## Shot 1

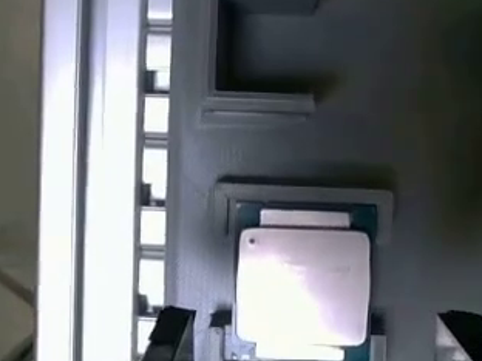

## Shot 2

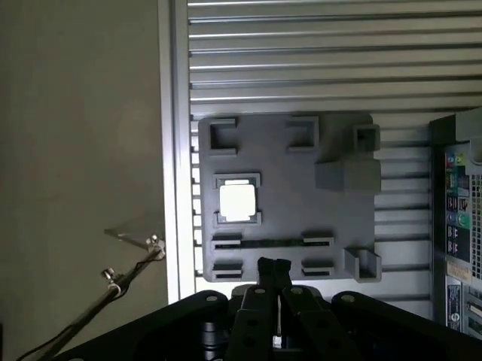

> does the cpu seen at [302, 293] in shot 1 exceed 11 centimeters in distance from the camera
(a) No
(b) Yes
b
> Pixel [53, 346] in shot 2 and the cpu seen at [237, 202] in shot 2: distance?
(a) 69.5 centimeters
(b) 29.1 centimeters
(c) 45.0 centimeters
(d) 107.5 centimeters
b
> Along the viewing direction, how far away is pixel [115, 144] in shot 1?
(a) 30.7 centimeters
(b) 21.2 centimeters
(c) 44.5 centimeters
b
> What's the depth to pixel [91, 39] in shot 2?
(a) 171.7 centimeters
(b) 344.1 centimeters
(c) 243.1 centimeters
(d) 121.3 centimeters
d
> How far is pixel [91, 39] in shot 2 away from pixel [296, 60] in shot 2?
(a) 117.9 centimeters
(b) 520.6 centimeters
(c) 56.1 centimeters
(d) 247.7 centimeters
a
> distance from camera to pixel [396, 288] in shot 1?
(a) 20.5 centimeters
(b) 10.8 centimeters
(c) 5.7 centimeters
a
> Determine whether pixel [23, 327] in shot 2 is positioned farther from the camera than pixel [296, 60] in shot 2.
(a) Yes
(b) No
a
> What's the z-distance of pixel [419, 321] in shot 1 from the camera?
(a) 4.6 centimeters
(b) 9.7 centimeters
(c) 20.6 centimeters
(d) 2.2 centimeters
c
